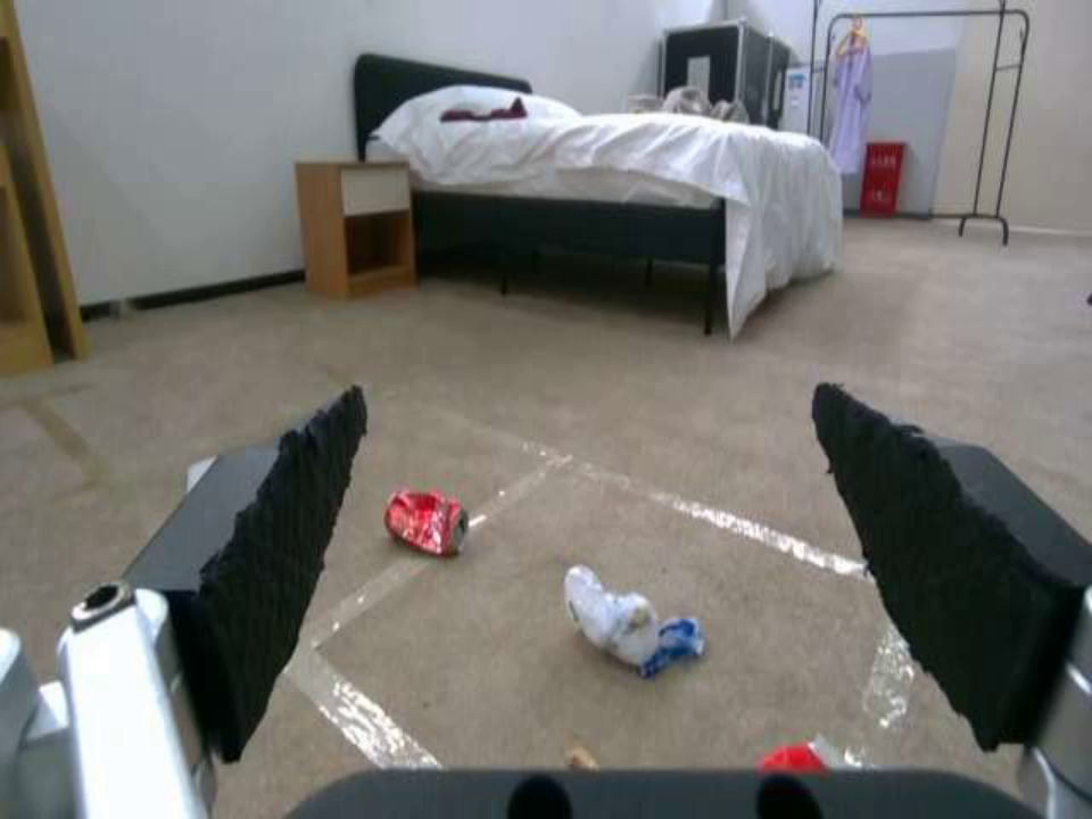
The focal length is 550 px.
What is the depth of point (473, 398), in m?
1.461
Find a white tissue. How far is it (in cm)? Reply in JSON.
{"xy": [627, 623], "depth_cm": 68.0}
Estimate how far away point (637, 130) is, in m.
2.026
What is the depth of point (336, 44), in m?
2.737
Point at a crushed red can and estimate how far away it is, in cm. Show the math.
Pixel: (424, 520)
Endpoints: (386, 506), (464, 535)
Apparent span = √((464 − 386)² + (535 − 506)²) = 83 px
Real span ≈ 13.9 cm
Distance = focal length × real span / apparent span = 550 × 13.9 / 83 = 92.1 cm
